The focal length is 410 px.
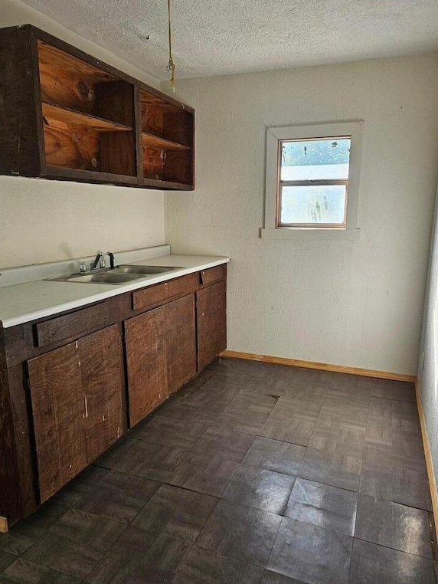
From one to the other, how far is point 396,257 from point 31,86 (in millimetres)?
2599

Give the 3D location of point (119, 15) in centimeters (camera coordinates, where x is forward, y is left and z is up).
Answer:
(234, 56, 156)

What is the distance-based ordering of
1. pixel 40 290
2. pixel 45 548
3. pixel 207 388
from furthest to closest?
pixel 207 388, pixel 40 290, pixel 45 548

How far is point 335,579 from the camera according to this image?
1.47 m

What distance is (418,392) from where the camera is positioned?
2925 mm

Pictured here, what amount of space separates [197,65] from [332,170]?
131cm

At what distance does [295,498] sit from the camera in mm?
1894

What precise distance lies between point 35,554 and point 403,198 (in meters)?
3.03

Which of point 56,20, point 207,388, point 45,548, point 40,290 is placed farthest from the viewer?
point 207,388

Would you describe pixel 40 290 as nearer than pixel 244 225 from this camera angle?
Yes

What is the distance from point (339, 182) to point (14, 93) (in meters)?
2.27

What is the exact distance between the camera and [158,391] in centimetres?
260

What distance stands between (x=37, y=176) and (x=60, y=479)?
1.44 m

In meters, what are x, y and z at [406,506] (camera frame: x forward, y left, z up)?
(1.83, -0.85, -0.97)

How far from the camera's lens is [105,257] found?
2.96 meters

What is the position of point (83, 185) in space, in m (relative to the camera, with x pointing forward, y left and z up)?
(2.76, 0.90, 0.71)

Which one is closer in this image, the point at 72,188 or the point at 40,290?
the point at 40,290

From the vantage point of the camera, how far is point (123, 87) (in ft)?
8.50

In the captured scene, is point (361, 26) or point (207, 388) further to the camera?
point (207, 388)

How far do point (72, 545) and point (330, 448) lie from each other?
4.55 feet

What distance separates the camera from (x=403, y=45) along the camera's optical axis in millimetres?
2680

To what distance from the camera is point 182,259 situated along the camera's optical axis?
343 cm

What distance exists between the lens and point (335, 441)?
2.37 m
